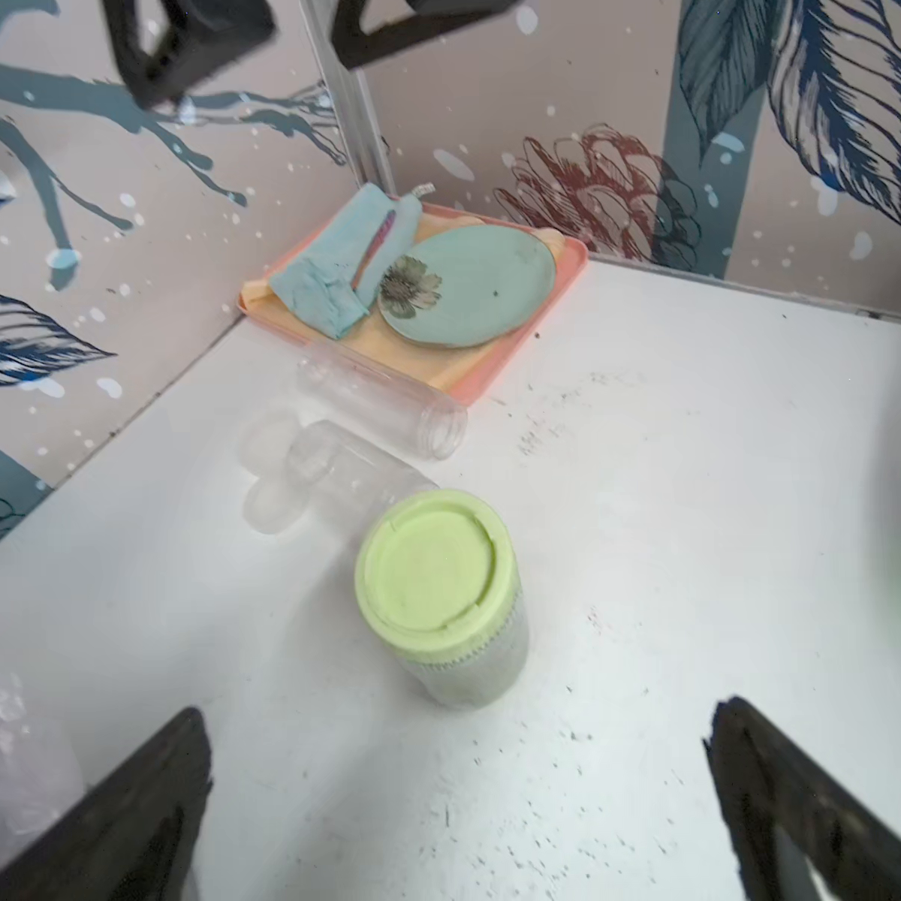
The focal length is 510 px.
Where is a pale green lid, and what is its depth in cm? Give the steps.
Location: (437, 583)
Endpoints: (378, 635), (497, 516)
Span in pixels = √((497 - 378)² + (635 - 516)²) = 168 px
Physical span ≈ 7.7 cm
Depth = focal length · physical span / span in pixels = 510 · 7.7 / 168 = 23.4 cm
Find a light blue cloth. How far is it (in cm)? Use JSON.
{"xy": [312, 286], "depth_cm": 61.6}
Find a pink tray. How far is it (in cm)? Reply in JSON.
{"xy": [467, 389], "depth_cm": 49.2}
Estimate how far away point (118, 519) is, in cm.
49.0
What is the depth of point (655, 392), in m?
0.45
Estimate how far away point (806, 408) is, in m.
0.41
